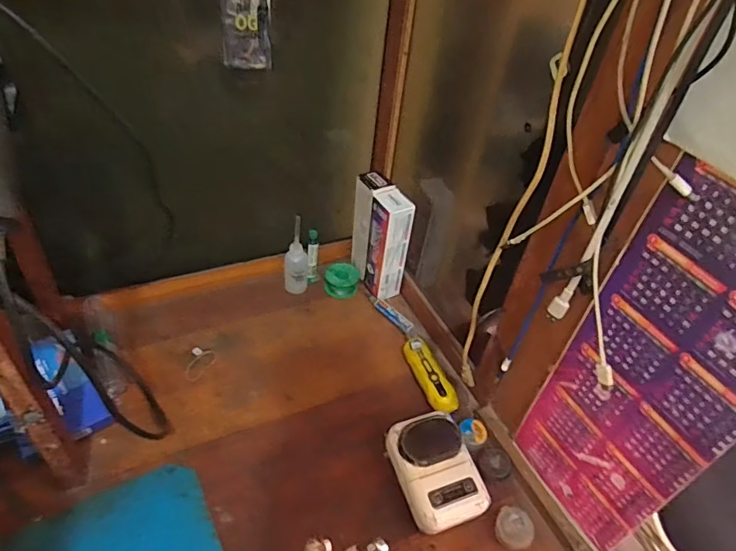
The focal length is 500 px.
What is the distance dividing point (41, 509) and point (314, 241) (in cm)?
47.6

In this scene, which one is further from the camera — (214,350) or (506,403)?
(214,350)

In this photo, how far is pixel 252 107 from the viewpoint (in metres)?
0.824

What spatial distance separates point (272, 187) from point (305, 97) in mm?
162

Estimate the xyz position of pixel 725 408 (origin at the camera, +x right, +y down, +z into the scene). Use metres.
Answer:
(0.261, 0.098, 0.364)

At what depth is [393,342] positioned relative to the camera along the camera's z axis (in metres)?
0.746

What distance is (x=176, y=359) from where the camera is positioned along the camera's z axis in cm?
69.0

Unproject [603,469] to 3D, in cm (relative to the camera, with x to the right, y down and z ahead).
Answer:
(23.0, 19.0, 48.8)

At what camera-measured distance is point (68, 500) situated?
1.780ft

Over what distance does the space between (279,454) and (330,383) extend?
123mm

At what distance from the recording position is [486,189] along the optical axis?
91.5 cm

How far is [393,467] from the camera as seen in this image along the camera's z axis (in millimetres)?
583

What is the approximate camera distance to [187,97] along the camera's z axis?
78.0 cm

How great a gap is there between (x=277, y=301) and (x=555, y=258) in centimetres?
46.4

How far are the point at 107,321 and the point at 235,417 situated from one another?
0.807 ft

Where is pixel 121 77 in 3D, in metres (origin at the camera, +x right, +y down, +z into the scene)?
(-0.363, -0.292, 0.732)

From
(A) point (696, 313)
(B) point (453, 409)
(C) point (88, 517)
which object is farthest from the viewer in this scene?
(B) point (453, 409)

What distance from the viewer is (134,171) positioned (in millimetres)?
776

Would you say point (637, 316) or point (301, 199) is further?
point (301, 199)

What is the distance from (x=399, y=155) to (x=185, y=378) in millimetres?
446

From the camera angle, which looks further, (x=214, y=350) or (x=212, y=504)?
(x=214, y=350)

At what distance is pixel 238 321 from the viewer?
0.753m

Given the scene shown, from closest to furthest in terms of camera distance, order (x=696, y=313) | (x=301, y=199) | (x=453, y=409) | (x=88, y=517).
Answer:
(x=696, y=313) < (x=88, y=517) < (x=453, y=409) < (x=301, y=199)
